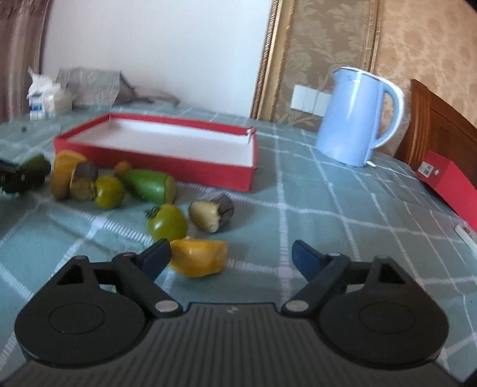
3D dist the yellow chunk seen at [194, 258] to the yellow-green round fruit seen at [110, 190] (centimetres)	11.9
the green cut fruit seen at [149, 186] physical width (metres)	0.033
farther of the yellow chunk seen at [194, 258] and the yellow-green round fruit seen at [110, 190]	yellow-green round fruit
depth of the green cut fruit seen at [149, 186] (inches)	8.8
